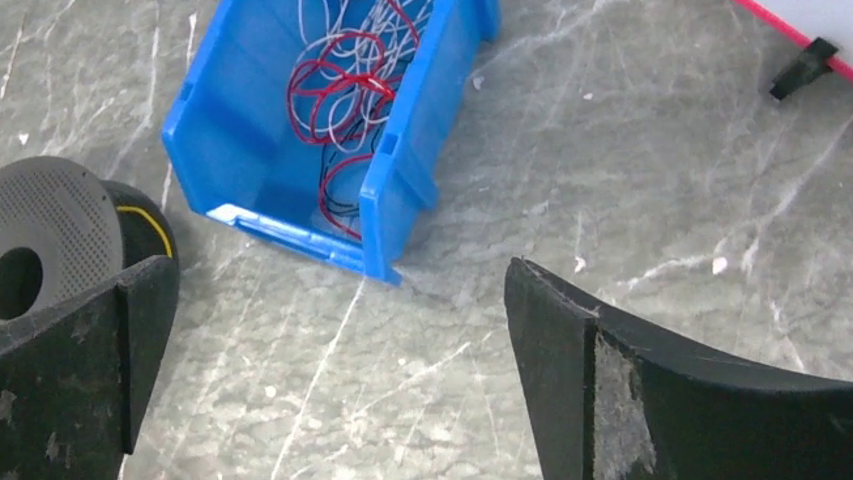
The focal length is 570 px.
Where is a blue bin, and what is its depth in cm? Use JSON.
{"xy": [246, 166], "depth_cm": 42.2}
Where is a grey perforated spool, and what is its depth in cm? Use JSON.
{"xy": [34, 228], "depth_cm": 42.6}
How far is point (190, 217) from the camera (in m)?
0.46
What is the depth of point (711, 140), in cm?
35.4
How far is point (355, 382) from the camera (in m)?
0.38
